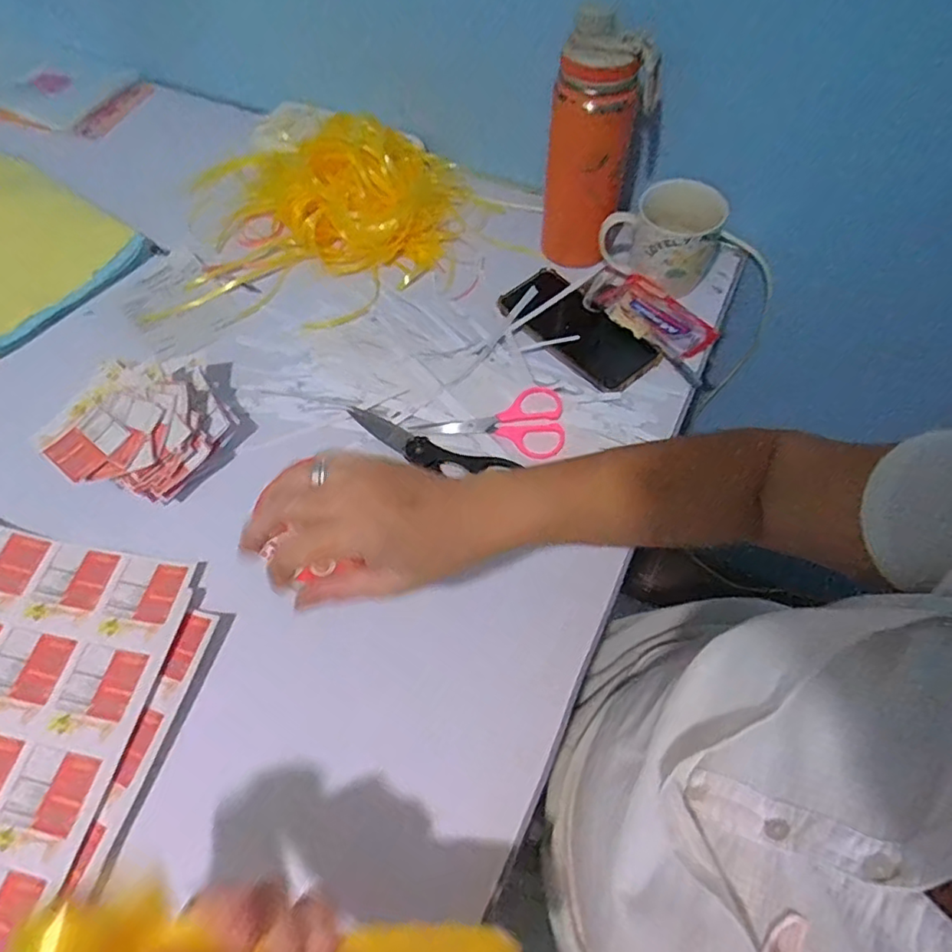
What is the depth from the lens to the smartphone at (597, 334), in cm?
61.4
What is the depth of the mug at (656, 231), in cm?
62.3
